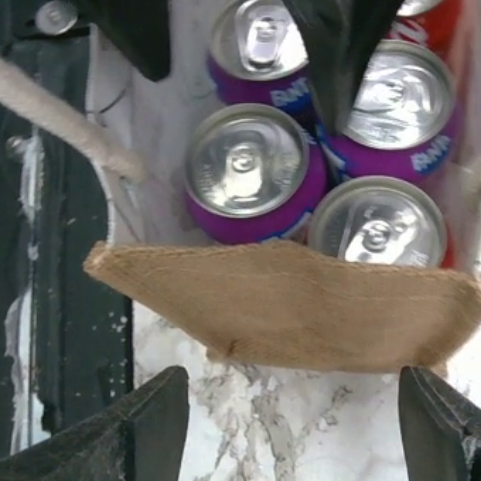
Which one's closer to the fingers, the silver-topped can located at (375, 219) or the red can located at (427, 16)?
The silver-topped can.
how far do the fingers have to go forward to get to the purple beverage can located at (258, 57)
6.5 inches.
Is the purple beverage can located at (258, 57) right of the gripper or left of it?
Left.
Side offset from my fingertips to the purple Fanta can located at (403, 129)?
1.7 inches to the right.
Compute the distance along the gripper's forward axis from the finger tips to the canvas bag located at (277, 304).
2.5 inches.
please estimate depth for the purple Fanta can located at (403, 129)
9.2 inches.
